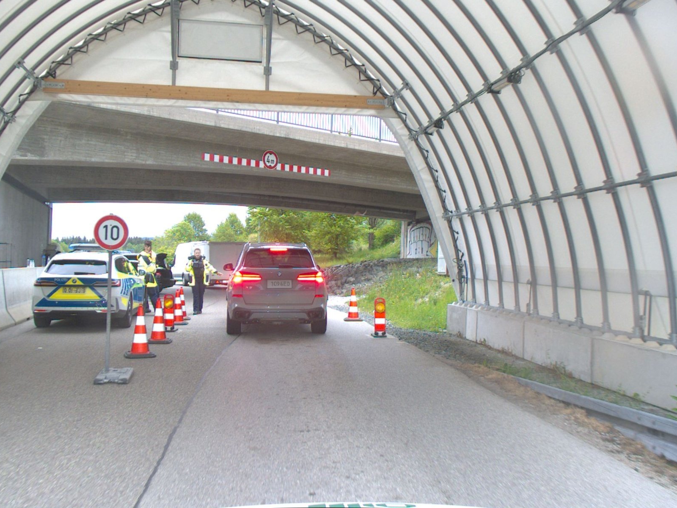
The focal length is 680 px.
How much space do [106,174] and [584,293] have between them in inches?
920

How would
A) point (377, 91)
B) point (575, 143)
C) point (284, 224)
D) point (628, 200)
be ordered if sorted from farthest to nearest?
1. point (284, 224)
2. point (377, 91)
3. point (575, 143)
4. point (628, 200)

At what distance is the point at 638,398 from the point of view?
7954mm

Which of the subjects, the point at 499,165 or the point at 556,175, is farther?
the point at 499,165

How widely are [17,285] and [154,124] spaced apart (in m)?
9.73

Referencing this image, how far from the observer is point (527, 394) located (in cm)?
785

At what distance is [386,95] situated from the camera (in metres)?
14.5

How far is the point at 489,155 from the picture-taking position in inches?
465

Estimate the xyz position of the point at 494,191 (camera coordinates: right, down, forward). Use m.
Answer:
(2.77, -1.06, 12.14)

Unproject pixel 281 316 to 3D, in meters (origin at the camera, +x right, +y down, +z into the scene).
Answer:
(-1.06, 1.10, 12.53)

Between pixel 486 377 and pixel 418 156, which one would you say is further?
pixel 418 156

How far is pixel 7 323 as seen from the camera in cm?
1369

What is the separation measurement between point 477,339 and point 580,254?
383 centimetres

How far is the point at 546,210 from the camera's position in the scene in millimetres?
10494

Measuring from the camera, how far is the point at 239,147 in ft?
87.9

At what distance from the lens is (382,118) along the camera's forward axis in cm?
1455

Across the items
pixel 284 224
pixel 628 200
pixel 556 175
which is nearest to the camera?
pixel 628 200

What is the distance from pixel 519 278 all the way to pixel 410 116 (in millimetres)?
4223

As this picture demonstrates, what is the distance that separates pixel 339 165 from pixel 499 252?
57.8 ft

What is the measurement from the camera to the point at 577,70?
8.31 m

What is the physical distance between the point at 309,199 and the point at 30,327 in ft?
90.3

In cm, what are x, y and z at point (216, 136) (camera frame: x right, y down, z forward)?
(-455, -418, 2538)

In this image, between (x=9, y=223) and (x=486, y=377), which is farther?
(x=9, y=223)
